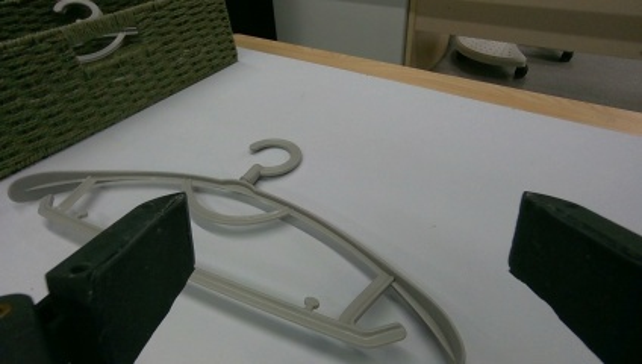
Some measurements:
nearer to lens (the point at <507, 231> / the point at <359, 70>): the point at <507, 231>
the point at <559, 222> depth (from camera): 2.9 inches
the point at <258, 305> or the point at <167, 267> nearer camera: the point at <167, 267>
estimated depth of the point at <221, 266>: 10.2 inches
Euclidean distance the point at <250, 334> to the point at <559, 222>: 7.8 inches
